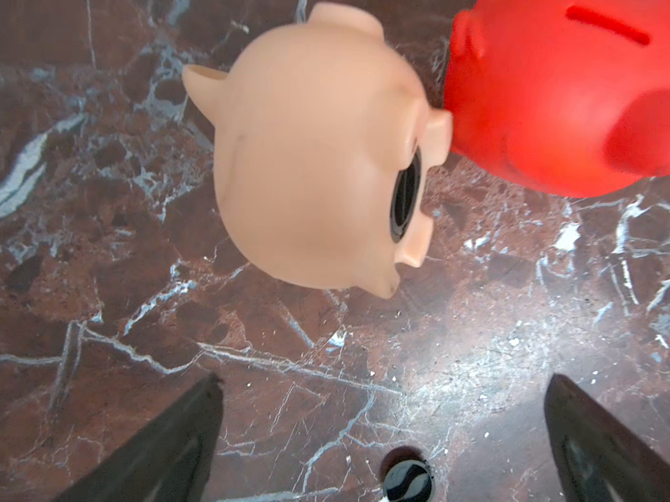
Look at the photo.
### From the wrist camera's view, on which side of the gripper, left or right, could another object sit without sharing the red piggy bank @ <585, 41>'s side?
left

### Suppose someone nudged the red piggy bank @ <585, 41> closer to the gripper. In the camera's view, would it shift right or left?
left

### With image rows numbered from the top starting at zero, is the row number of the red piggy bank @ <585, 41> larger than that of the peach-tan piggy bank @ <332, 134>?
no

### Does a band rising from the image's bottom edge touch the peach-tan piggy bank @ <332, 134> before it touches the red piggy bank @ <585, 41>?
yes

